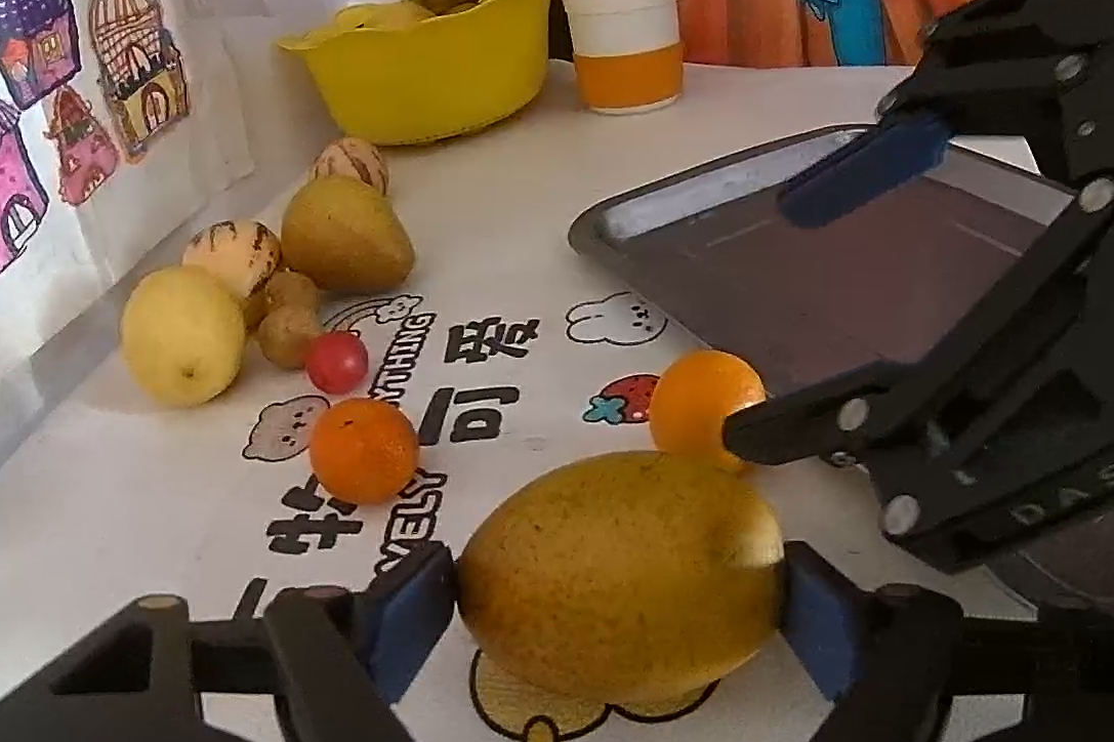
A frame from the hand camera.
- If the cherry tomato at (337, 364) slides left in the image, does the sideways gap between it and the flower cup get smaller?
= no
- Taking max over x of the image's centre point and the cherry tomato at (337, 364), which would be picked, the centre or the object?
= the centre
